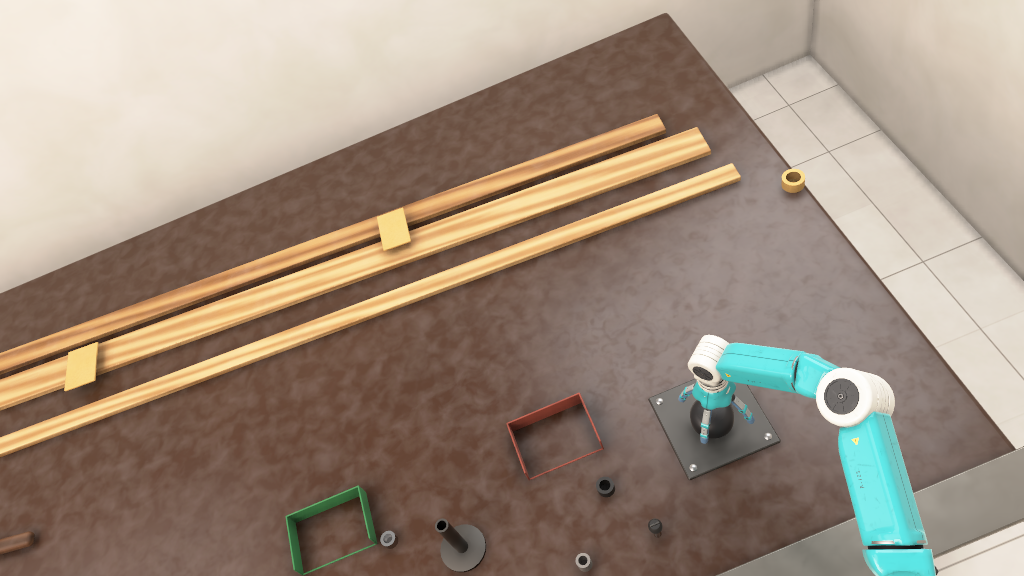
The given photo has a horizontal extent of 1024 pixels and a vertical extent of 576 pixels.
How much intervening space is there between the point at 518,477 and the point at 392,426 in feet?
1.139

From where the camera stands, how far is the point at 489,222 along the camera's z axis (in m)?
2.205

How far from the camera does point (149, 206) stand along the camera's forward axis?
2.987m

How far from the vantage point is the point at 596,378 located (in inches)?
74.05

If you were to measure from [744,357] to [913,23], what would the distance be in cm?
183.1

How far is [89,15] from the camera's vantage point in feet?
7.896

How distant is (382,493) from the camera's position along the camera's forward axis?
1847 millimetres

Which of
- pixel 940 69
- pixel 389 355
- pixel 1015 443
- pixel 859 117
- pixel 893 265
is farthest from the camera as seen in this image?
pixel 859 117

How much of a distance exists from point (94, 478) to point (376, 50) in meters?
1.612

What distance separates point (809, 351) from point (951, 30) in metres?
1.369

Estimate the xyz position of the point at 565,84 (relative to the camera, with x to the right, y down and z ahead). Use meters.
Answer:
(0.163, -0.621, 2.469)

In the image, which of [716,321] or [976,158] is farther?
[976,158]

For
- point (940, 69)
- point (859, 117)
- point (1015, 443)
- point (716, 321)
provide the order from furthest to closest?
point (859, 117), point (940, 69), point (1015, 443), point (716, 321)

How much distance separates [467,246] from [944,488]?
1253 mm

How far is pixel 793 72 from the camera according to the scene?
3.433 metres

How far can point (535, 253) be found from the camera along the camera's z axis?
210.9 centimetres

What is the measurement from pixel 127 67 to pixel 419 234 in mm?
1153

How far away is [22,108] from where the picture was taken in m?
2.556

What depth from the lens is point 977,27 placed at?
7.821 feet

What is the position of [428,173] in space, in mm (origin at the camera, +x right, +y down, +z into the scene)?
(-247, -339, 2395)

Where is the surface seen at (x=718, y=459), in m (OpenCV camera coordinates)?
(0.433, 0.360, 1.697)

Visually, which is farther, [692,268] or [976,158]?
[976,158]
